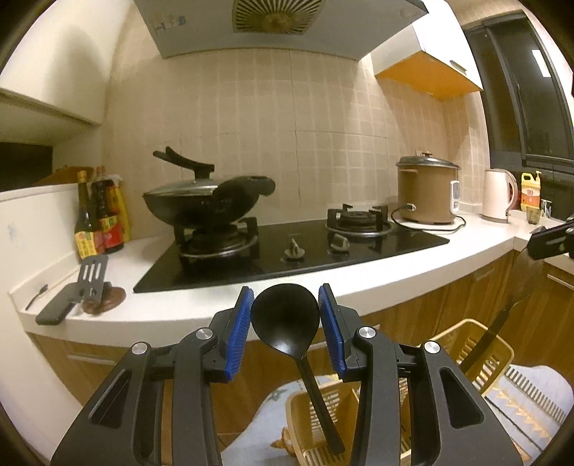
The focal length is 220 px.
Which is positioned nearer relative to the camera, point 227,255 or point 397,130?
point 227,255

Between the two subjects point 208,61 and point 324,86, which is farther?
point 324,86

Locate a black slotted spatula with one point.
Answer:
(91, 277)

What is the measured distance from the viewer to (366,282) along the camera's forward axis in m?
0.33

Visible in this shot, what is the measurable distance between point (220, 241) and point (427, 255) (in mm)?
471

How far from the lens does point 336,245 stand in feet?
1.47

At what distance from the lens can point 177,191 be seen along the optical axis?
39.0cm

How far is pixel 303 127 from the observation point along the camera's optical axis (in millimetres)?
791

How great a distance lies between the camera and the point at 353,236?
55.8cm

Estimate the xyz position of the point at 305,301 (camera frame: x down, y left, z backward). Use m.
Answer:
(0.035, -0.011, -0.118)

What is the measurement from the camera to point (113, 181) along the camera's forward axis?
1.977 ft

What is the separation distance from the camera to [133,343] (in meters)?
0.24

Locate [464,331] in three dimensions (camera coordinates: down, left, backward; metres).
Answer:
(0.089, -0.170, -0.145)

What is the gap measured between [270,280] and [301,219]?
0.55 m

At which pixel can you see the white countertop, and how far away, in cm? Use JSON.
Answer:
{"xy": [201, 305], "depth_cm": 28.6}

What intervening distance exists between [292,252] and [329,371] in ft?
0.77

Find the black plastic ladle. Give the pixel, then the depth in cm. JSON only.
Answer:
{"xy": [285, 317], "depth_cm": 11.7}

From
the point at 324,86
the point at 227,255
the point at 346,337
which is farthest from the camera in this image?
the point at 324,86

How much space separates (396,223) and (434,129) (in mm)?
799

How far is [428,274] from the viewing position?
338 mm

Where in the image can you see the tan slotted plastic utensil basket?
[473, 344]

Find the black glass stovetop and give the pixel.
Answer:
(287, 251)
